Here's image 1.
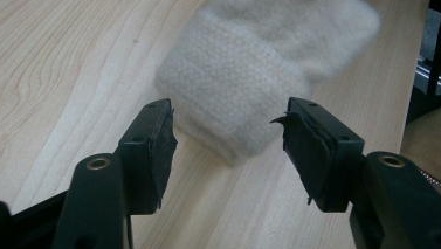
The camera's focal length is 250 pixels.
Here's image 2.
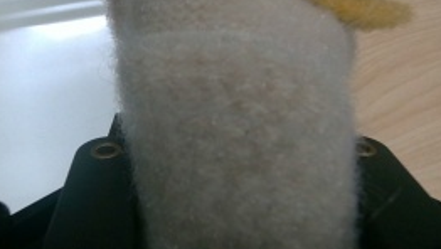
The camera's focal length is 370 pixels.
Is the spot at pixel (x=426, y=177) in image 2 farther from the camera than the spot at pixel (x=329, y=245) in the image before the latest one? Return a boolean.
True

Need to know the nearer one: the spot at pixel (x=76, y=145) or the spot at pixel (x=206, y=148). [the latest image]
The spot at pixel (x=206, y=148)

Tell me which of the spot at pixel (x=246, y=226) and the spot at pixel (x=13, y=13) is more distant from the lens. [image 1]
The spot at pixel (x=13, y=13)

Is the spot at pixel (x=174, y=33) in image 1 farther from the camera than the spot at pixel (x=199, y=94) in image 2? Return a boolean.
True

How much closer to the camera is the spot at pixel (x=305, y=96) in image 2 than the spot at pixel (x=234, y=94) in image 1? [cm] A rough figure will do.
10 centimetres

